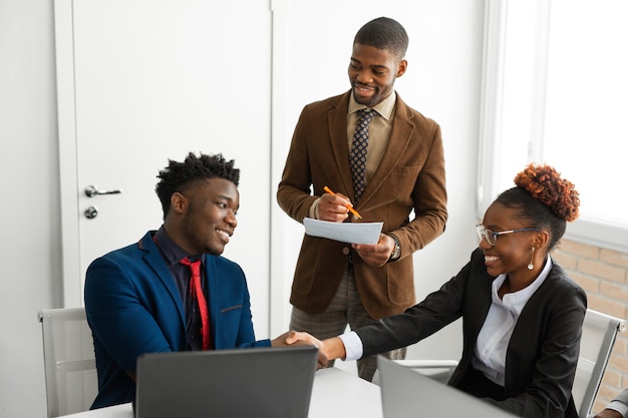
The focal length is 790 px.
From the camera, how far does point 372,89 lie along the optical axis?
2.59 m

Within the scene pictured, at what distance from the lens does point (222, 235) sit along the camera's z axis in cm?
217

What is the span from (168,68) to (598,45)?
1.92 metres

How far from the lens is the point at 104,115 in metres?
3.19

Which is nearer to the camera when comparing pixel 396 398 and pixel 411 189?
pixel 396 398

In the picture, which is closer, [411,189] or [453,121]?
[411,189]

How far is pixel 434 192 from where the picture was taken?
272cm

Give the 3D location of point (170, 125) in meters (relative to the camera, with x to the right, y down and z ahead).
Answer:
(-0.61, -0.35, 3.35)

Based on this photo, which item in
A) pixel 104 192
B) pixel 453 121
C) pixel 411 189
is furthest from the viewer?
pixel 453 121

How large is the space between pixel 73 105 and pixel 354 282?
1.34 meters

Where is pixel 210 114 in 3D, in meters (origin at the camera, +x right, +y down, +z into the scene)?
(-0.45, -0.41, 3.43)

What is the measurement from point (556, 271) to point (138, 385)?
123 centimetres

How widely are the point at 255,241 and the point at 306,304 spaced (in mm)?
939

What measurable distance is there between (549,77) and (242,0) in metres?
1.52

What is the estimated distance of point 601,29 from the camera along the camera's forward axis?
3574mm

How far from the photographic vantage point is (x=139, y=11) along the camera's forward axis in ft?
10.5

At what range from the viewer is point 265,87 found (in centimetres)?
353

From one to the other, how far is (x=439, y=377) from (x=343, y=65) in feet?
5.72

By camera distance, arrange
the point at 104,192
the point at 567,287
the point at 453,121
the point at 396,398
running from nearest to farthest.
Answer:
the point at 396,398, the point at 567,287, the point at 104,192, the point at 453,121

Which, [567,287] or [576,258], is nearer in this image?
[567,287]

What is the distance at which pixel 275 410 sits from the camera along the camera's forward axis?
154 centimetres

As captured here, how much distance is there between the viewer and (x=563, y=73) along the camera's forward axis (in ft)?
12.3

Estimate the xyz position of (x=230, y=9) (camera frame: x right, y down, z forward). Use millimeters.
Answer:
(-358, -854, 3395)
